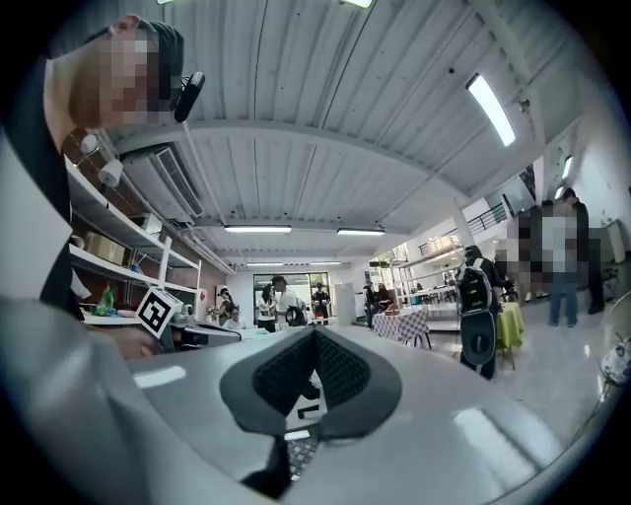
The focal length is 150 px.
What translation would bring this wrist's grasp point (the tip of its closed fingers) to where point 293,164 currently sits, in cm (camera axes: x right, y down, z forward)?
(-29.5, -122.0, 169.8)

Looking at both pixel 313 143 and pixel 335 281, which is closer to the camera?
pixel 313 143

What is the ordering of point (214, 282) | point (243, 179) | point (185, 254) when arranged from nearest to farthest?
point (243, 179), point (185, 254), point (214, 282)

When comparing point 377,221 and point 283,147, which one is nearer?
point 283,147

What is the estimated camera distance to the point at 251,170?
178.2 centimetres

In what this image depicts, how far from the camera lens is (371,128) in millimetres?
1353

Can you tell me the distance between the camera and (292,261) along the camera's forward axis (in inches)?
184.32

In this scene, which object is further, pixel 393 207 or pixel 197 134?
pixel 393 207

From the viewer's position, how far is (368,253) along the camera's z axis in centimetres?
481.5

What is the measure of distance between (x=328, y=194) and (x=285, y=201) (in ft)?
2.523

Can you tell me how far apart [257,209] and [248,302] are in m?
3.263

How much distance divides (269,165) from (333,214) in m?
1.665

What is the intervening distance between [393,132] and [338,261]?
3.855m

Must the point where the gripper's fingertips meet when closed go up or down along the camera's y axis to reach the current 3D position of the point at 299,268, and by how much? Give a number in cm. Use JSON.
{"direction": "down", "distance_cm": 50.6}

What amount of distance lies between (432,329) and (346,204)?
3487mm

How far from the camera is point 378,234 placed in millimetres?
3221

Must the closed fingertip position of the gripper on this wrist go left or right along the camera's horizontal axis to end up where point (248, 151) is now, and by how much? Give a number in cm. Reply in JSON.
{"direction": "left", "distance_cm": 80.5}

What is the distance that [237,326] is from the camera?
2210mm

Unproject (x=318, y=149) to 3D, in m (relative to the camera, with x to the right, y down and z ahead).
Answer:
(0.037, -1.263, 1.624)

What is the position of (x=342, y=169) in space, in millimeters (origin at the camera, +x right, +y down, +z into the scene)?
(381, -1178, 1946)

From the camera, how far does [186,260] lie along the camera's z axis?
1.859 m

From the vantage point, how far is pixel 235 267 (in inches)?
181.93

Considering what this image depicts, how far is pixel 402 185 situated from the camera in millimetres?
2280

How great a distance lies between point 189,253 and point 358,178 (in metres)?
3.974

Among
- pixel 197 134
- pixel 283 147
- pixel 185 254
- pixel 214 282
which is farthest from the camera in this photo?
pixel 214 282

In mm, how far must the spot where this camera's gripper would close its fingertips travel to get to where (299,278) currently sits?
4649

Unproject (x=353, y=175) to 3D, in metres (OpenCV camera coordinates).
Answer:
(0.567, -1.157, 2.065)
